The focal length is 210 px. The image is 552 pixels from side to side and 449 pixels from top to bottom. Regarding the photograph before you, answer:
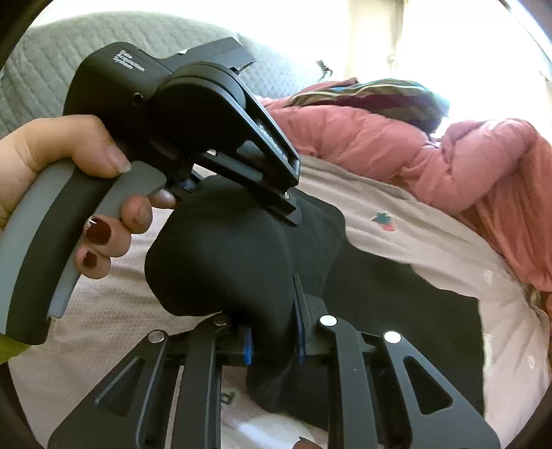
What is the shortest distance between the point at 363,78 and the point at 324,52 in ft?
2.65

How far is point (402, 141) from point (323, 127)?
0.20 metres

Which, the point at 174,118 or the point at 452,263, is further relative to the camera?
the point at 452,263

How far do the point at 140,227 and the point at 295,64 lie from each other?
1.51 m

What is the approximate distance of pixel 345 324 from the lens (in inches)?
2.90

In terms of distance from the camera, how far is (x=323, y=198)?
41.0 cm

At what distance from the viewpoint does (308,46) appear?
1.27m

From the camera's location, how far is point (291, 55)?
106.0 centimetres

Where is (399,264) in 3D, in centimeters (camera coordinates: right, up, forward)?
(18.4, -5.5, 27.0)

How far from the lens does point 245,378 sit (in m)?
0.13

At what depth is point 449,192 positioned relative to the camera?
13.70 inches

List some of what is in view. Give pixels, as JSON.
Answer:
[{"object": "grey quilted headboard", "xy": [103, 37]}]

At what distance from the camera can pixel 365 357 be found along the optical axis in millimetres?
63

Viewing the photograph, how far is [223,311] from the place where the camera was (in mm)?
86

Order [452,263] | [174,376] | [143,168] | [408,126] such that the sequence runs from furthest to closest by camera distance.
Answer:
[408,126] → [452,263] → [143,168] → [174,376]

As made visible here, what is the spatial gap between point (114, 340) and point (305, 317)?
6.83 inches

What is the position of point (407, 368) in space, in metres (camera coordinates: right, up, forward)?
(0.047, -0.050, 0.051)

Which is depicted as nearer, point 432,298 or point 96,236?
point 96,236
